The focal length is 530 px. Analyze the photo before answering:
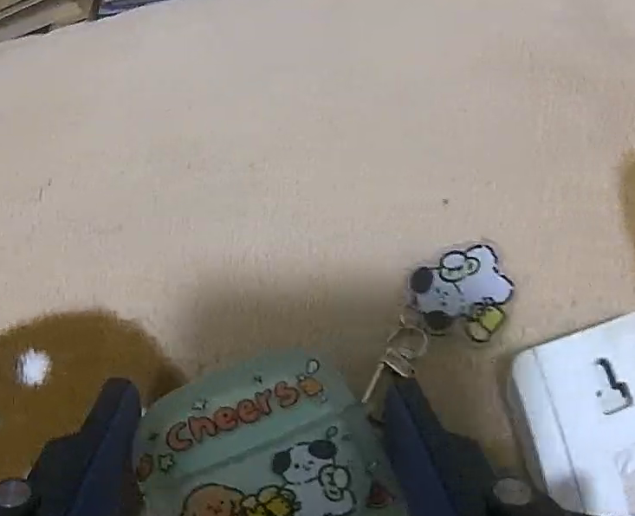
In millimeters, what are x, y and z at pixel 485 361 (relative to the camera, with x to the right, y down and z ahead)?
(46, 28, 138)

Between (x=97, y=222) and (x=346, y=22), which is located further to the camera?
(x=346, y=22)

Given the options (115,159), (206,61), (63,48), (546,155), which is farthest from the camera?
(63,48)

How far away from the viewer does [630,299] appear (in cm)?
14.0

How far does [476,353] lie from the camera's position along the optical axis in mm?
139

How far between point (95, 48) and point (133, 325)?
0.572 ft

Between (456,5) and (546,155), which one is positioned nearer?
(546,155)

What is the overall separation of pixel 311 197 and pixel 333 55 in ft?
0.258

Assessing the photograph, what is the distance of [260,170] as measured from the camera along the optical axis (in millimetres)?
183

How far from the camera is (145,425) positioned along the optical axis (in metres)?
0.112

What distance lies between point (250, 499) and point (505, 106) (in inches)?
6.31

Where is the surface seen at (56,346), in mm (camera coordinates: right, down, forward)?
(-82, 29, 153)

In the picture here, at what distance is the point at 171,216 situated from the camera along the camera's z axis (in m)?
0.177

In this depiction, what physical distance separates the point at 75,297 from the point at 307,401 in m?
0.094

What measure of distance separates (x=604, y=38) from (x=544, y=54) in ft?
0.127

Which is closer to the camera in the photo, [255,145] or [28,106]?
[255,145]

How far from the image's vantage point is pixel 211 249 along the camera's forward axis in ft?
0.550

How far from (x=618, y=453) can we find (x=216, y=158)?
160 mm

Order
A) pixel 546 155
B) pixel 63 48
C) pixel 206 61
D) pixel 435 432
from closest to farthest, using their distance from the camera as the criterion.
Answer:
pixel 435 432 → pixel 546 155 → pixel 206 61 → pixel 63 48

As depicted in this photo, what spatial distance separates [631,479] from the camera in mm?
105

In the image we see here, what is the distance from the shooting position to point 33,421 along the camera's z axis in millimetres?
140

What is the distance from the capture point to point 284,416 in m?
0.110

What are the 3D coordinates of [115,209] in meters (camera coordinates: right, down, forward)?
(-0.072, -0.017, 0.181)
